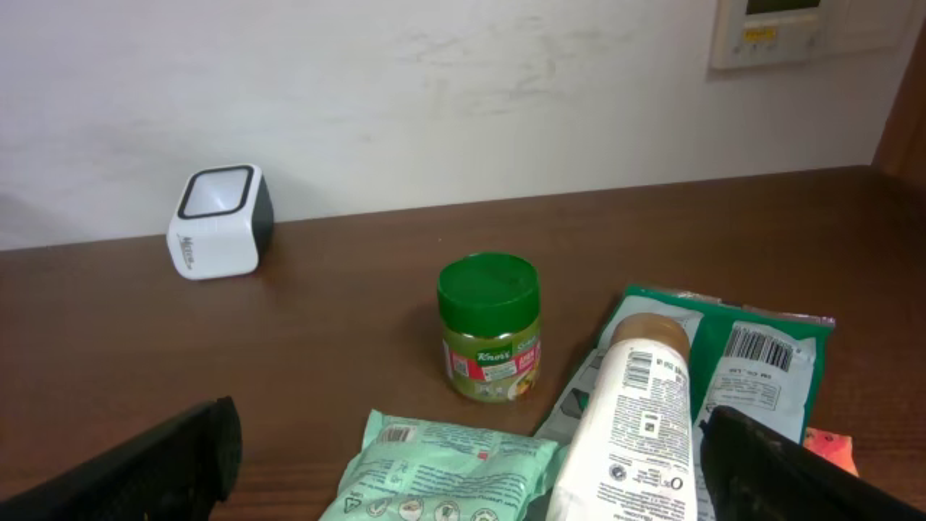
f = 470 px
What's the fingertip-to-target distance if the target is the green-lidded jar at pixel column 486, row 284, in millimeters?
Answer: Approximately 201 millimeters.
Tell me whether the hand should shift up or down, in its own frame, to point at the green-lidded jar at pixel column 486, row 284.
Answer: Down.
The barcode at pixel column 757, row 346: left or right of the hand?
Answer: Right.
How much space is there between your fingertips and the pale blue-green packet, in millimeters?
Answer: Approximately 166 millimeters.
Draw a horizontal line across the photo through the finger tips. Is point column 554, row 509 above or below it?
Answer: Below.
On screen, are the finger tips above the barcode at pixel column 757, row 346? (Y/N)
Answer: N.
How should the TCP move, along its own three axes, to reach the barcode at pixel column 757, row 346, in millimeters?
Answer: Right 191 millimeters, down 105 millimeters, forward 179 millimeters.
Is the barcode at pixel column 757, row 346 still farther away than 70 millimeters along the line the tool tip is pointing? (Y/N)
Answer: Y.
